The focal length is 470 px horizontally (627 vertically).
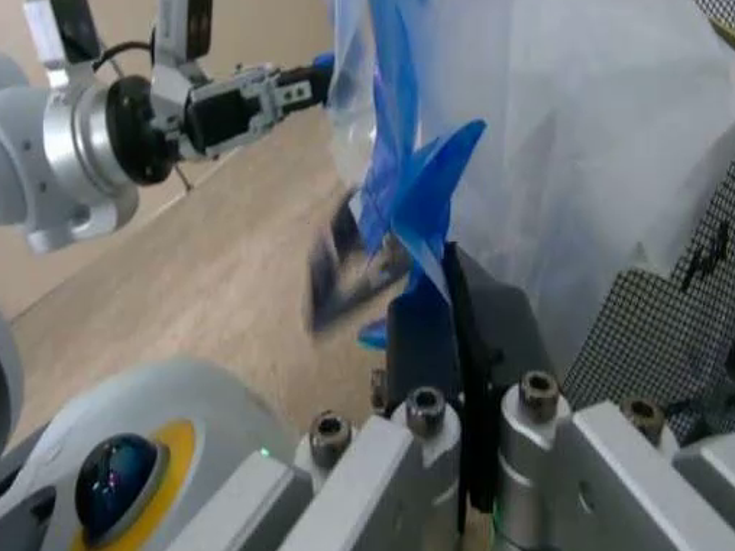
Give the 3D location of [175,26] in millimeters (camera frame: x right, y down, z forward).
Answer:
(-150, -146, 376)

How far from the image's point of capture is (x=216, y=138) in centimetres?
39.2

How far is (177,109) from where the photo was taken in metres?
0.388

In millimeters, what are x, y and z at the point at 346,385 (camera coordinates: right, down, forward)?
(-29, 118, 680)

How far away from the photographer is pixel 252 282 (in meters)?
1.081

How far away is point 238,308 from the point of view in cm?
103.4

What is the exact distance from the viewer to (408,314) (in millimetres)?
117

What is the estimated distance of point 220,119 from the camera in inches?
15.28

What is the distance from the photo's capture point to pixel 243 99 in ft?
1.276

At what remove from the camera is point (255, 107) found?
1.290ft

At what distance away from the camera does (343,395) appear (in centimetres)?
67.0
